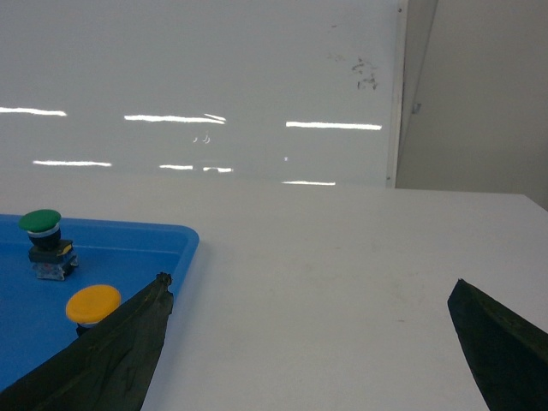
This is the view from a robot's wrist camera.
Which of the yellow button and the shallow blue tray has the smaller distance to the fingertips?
yellow button
